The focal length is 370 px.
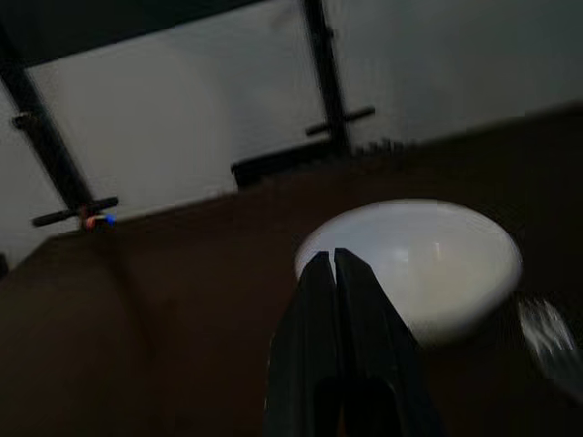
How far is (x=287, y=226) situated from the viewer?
1.507 feet

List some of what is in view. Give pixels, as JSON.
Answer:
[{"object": "shallow white dish", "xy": [428, 264]}]

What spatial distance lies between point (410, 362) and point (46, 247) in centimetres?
71.2

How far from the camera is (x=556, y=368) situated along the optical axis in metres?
0.214

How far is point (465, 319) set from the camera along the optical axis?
235 mm

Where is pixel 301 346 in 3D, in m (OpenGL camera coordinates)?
(0.002, -0.025, -0.070)

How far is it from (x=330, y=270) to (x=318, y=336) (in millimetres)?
24

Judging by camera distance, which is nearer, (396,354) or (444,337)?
(396,354)

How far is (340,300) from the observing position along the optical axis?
83mm

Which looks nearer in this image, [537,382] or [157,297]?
[537,382]

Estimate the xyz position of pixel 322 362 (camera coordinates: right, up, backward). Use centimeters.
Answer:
(0.5, -2.7, -6.7)

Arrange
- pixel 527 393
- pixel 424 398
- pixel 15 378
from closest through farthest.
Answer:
pixel 424 398 < pixel 527 393 < pixel 15 378

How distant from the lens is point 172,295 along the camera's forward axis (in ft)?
1.288

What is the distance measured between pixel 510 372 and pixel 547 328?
4.3cm

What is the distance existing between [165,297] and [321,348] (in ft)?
1.178

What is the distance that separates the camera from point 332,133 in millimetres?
1153

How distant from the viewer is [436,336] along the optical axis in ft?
0.798

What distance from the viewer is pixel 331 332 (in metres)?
0.073
